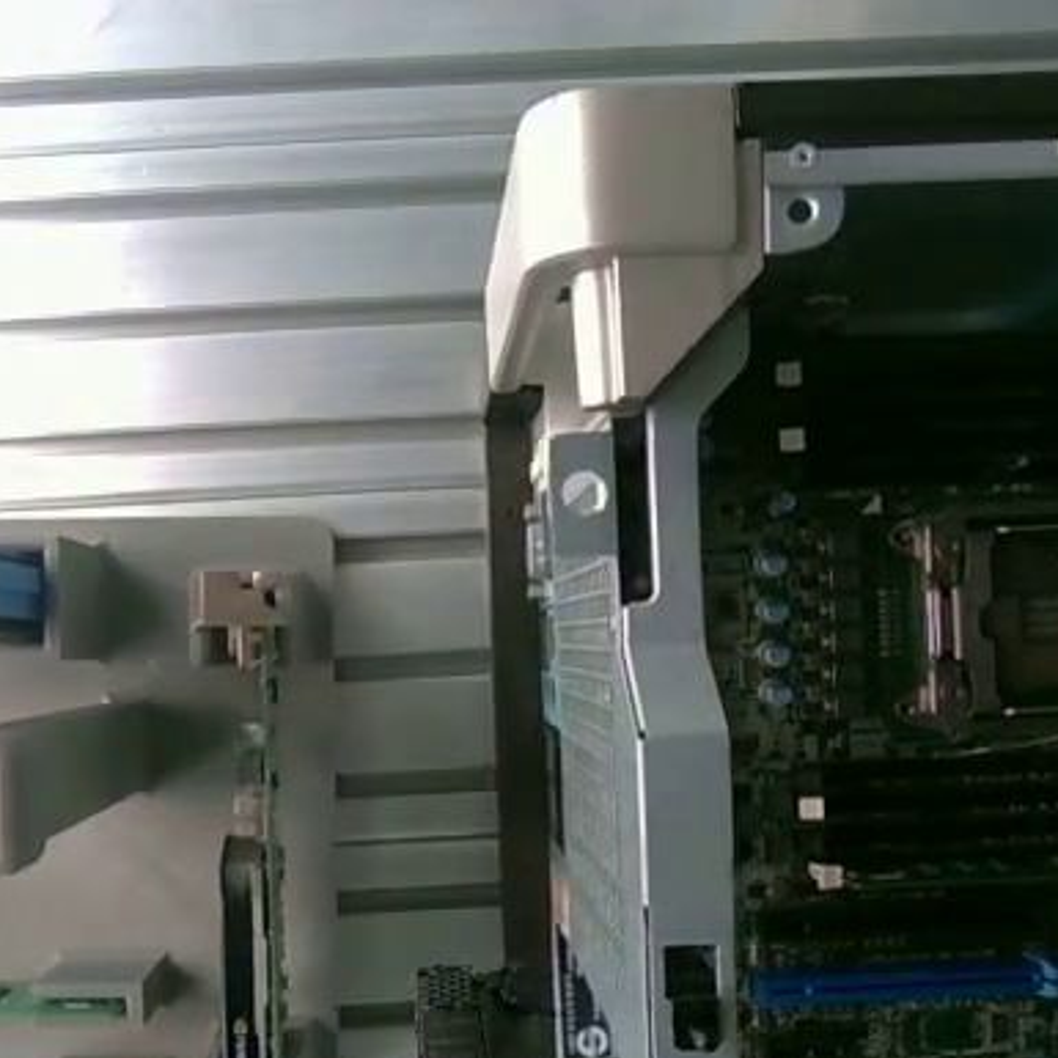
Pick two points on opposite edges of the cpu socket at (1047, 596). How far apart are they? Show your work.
Actual size ≈ 6.9 cm
Edges: (1044, 501), (1051, 716)
Apparent size = √((1051 − 1044)² + (716 − 501)²) = 215 px
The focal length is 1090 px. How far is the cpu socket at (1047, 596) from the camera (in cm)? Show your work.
Depth = focal length × actual size / apparent size = 1090 × 6.9 / 215 = 35.0 cm
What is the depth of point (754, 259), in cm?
19.8
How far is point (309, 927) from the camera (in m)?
0.366
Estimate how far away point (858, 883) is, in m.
0.321
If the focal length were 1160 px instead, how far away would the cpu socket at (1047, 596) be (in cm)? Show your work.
Depth = focal length × actual size / apparent size = 1160 × 6.9 / 215 = 37.2 cm
